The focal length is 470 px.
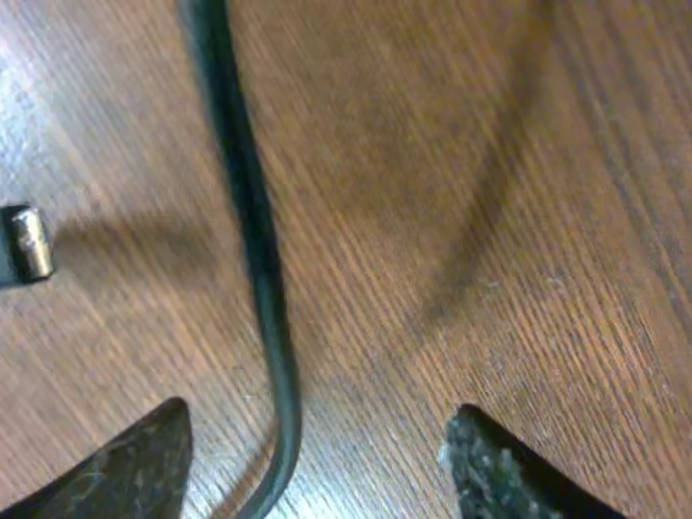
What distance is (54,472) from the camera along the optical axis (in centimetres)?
11.7

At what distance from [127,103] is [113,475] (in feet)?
0.261

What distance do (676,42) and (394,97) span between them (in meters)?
0.067

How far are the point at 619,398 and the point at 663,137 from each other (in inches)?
2.61

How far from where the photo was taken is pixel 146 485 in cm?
6.9

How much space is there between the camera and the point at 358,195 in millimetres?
111

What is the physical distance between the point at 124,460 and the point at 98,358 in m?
0.056

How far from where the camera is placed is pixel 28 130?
0.104 meters

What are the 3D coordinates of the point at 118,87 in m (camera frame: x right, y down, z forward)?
(-0.051, -0.039, 0.104)

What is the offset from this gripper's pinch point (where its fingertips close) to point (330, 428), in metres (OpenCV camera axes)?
(0.000, 0.009, 0.024)

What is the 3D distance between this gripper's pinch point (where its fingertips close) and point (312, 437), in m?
0.027

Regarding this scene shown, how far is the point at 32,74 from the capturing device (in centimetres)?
10.2

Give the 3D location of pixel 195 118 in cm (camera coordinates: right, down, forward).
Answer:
(-3.4, -3.2, 10.6)

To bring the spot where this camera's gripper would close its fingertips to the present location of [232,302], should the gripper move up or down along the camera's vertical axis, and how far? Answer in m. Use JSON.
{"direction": "up", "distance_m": 0.024}

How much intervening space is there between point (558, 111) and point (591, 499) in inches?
3.31

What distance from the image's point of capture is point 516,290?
11.7 centimetres

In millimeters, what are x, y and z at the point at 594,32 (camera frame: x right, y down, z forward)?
(57, -52, 109)

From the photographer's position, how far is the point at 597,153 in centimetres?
11.3

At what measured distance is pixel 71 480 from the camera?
0.060 metres

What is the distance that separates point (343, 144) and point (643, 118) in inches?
2.82

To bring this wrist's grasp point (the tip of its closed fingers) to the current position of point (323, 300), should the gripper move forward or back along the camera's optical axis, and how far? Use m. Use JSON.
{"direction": "forward", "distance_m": 0.019}

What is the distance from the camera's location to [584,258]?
0.117 m
